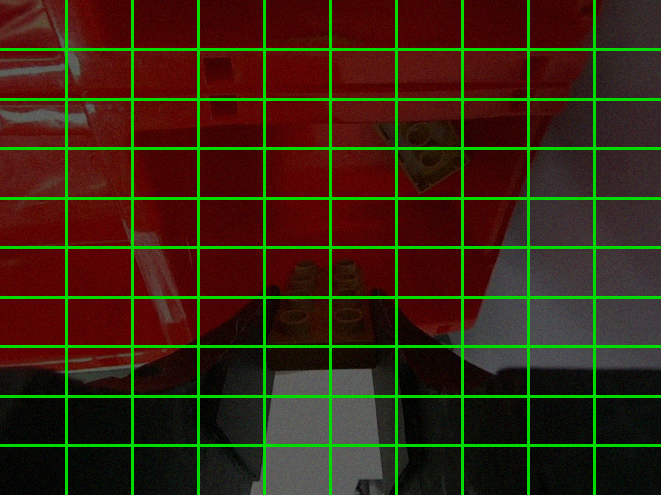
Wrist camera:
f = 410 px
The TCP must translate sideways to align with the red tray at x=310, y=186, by 0.011 m left.
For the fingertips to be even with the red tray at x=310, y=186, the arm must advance 0.083 m.
